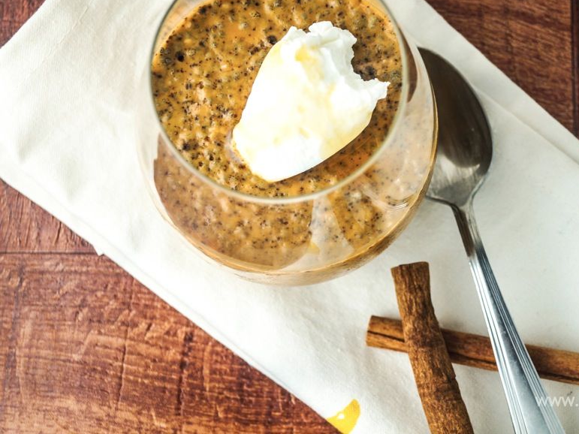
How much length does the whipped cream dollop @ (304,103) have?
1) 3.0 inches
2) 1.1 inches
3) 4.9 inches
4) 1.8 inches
4)
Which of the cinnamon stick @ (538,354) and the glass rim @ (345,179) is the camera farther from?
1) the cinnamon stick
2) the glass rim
1)
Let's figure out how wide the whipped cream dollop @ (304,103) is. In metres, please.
0.031 metres
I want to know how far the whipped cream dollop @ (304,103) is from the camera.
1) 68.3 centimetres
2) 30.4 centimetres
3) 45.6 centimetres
2)
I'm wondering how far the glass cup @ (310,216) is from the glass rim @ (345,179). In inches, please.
0.7 inches
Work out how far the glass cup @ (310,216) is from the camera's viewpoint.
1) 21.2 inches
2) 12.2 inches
2)
